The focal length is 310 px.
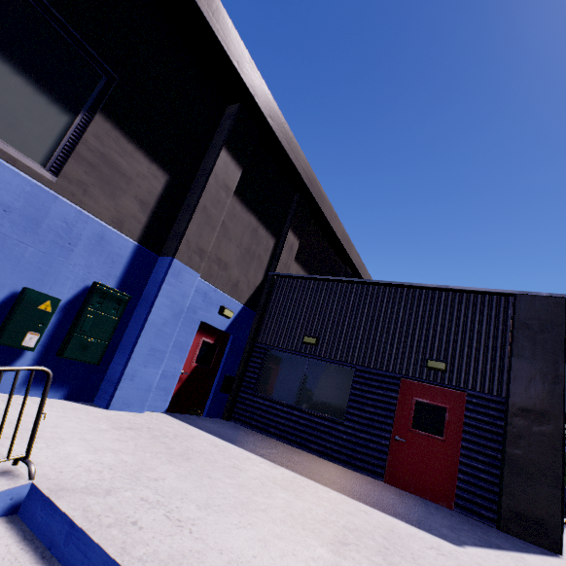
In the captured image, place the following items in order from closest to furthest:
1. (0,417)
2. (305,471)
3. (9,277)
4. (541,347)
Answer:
(0,417) < (9,277) < (305,471) < (541,347)

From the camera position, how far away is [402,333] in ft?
27.4

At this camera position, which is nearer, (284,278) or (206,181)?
(206,181)

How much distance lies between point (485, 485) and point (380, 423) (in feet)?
7.79

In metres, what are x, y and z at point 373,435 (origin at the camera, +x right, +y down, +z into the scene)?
(2.29, 3.83, 7.63)

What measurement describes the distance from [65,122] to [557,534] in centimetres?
1182

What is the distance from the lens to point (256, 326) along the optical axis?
34.5 feet

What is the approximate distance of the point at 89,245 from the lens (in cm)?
643

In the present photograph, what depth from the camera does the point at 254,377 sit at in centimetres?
994

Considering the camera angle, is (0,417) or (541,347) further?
(541,347)

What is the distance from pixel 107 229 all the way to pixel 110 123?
2.15 meters

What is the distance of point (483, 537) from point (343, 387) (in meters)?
4.15

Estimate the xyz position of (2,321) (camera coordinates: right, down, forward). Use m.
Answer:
(-4.69, 0.65, 5.36)

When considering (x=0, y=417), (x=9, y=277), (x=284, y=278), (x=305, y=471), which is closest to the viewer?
(x=0, y=417)

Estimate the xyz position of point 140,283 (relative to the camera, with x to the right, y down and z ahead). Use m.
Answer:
(-3.32, 0.02, 7.40)

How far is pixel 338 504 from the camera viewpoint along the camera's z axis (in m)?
4.66

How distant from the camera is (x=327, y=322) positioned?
376 inches

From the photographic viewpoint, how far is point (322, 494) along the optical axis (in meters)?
4.91

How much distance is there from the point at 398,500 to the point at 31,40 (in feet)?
35.0

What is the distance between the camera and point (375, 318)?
8874 millimetres

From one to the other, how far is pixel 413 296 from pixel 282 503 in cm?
641

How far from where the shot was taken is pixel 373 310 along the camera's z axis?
29.5 ft

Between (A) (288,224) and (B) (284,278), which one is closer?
(B) (284,278)
